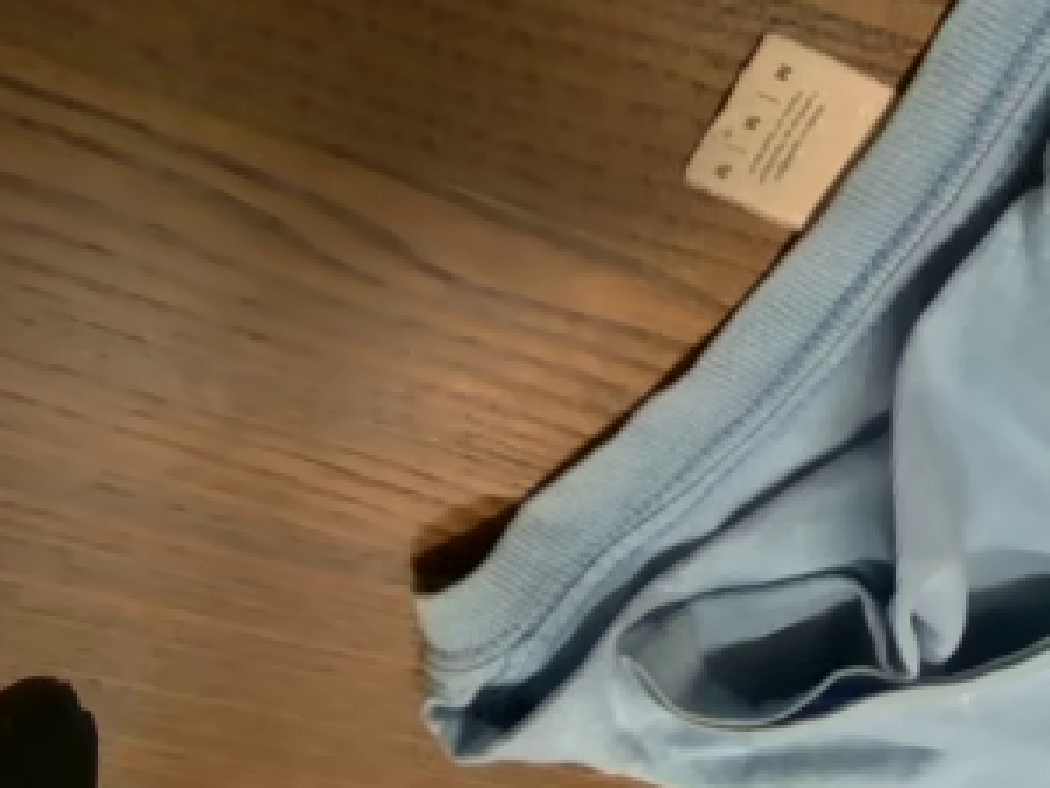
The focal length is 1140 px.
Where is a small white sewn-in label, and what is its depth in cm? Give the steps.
Position in the image: (810, 106)
Opposite edges: (745, 205), (831, 61)
Span in pixels = √((831 - 745)² + (205 - 61)²) = 168 px
Actual span ≈ 2.5 cm
Distance from the camera = focal length · actual span / span in pixels = 1140 · 2.5 / 168 = 17.0 cm
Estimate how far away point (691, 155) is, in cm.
17.4
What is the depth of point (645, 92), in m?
0.167
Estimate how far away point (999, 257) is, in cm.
18.2
